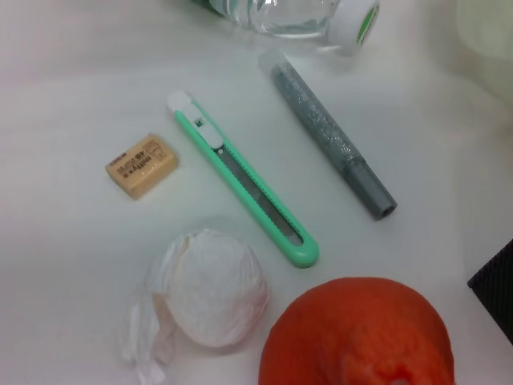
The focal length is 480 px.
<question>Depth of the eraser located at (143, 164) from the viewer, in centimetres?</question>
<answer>Roughly 25.8 centimetres from the viewpoint.</answer>
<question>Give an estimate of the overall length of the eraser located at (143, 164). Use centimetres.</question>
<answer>3.4 centimetres.</answer>
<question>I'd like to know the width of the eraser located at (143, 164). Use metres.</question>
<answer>Something like 0.023 metres.</answer>
